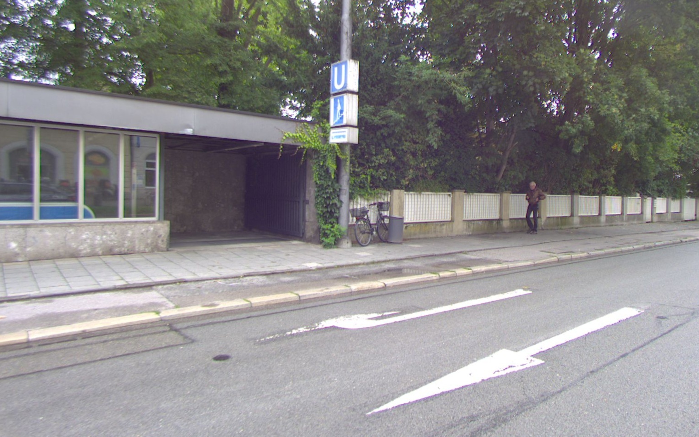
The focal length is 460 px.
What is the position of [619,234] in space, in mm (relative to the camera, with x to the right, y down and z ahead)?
(10769, 609, 17649)

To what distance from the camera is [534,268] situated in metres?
9.82

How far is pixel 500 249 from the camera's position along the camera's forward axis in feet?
40.2

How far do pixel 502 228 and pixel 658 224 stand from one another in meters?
12.2

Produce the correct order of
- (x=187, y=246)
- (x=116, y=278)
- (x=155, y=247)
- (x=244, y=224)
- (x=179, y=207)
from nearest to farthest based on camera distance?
(x=116, y=278), (x=155, y=247), (x=187, y=246), (x=179, y=207), (x=244, y=224)

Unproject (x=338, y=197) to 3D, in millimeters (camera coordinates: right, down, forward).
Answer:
(-267, -511, 11600)

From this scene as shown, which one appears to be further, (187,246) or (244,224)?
(244,224)

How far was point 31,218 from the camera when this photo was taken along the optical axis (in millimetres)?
8789

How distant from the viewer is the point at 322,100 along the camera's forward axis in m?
11.8

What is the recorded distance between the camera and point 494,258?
425 inches

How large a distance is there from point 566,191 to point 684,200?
15.8 metres

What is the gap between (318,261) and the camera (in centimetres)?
954

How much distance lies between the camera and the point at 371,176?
1265cm

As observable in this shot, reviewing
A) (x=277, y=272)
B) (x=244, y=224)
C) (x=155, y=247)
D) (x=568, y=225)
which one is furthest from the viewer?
(x=568, y=225)

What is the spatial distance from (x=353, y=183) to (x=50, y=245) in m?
6.76

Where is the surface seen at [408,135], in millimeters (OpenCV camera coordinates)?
(1730, -2313, 13072)

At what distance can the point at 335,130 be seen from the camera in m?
11.0

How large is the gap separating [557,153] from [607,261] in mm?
8909

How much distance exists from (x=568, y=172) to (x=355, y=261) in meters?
14.1

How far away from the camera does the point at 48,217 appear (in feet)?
29.3

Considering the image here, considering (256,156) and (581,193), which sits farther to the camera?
(581,193)

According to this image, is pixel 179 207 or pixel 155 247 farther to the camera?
pixel 179 207

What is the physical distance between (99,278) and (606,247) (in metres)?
13.1
